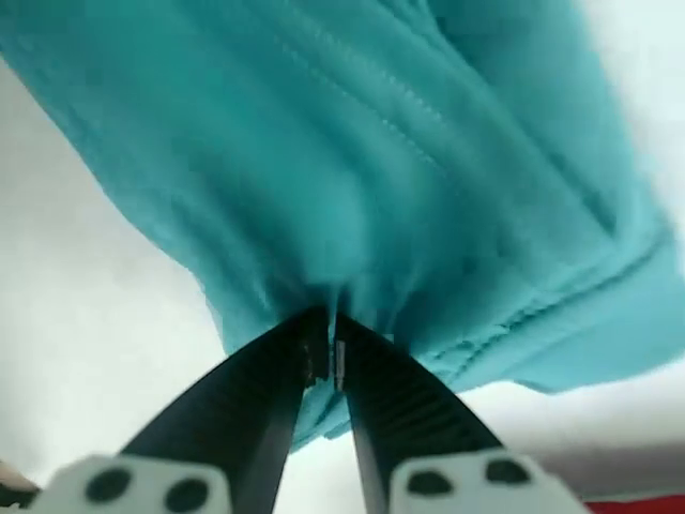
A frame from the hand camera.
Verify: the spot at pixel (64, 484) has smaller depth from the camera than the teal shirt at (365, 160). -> yes
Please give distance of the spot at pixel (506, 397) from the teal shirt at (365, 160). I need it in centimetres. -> Roughly 8.9 centimetres in a straight line.
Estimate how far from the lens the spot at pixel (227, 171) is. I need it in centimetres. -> About 12.5 centimetres.
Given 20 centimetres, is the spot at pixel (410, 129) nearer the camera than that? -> yes
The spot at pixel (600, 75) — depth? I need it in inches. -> 4.1 inches.
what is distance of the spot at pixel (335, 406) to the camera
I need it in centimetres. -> Estimated at 15.1 centimetres.
